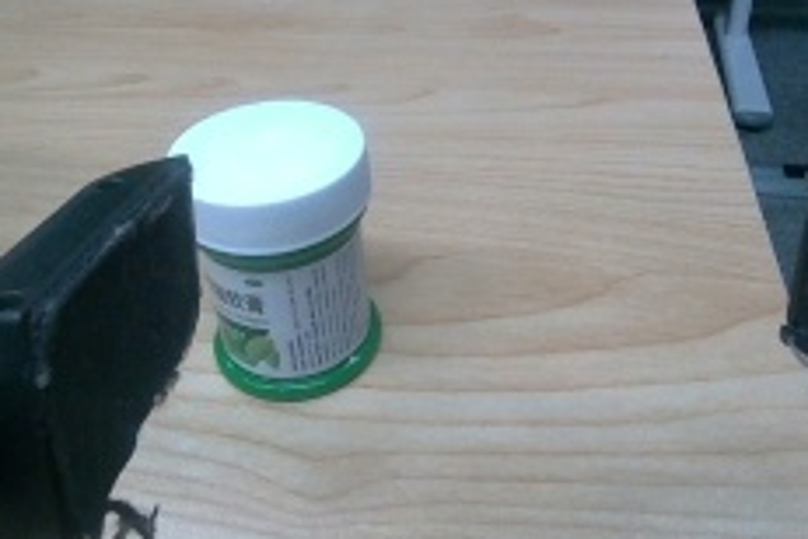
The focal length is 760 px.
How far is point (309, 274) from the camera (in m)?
0.153
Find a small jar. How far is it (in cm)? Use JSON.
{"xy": [278, 152], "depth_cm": 15.5}
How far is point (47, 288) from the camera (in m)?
0.065
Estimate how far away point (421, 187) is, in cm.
23.7
